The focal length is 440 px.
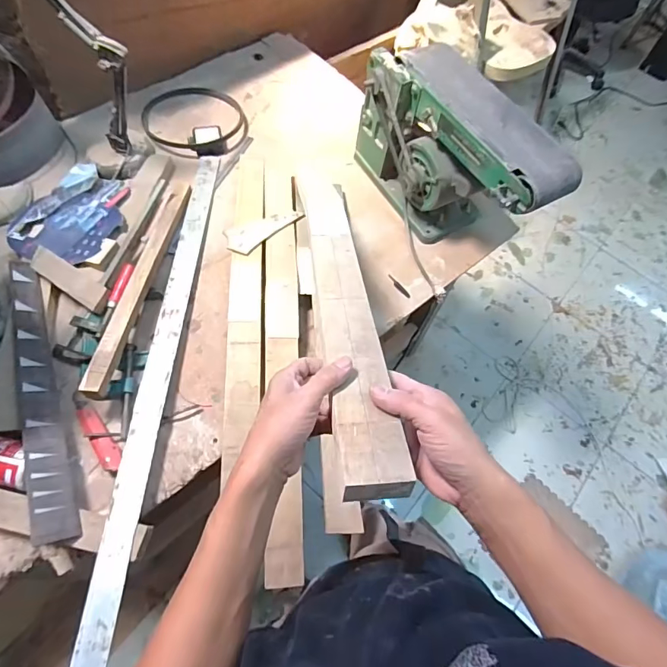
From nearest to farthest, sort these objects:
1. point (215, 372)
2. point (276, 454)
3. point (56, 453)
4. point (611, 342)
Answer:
point (276, 454) < point (56, 453) < point (215, 372) < point (611, 342)

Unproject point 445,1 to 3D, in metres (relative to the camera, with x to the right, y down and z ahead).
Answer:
(0.317, -0.939, 1.238)

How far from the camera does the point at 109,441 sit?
0.721m

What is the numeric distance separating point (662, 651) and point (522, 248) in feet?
5.445

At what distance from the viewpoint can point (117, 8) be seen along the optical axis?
0.906m

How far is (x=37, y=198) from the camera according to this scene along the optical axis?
0.923m

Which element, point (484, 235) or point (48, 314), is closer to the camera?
point (48, 314)

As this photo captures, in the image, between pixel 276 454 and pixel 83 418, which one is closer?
pixel 276 454

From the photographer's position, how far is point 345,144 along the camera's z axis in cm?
105.7

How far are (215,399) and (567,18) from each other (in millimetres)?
1765

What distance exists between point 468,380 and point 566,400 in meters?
0.352

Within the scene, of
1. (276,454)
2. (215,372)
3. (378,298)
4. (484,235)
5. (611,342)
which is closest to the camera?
(276,454)

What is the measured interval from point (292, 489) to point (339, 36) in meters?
1.400

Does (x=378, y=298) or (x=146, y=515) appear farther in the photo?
(x=378, y=298)

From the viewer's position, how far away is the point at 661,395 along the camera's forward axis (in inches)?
64.20

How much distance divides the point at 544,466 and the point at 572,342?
0.498m

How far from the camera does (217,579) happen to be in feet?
1.189

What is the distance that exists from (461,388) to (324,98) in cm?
104.6

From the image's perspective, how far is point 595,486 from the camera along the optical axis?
1.471 metres

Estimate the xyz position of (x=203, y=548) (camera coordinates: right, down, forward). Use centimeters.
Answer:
(-10.9, 18.0, 36.6)

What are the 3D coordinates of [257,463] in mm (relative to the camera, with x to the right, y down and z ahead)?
(-66, 113, 380)

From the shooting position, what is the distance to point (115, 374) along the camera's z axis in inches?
30.18

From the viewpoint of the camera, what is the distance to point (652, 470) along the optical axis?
1.495 m
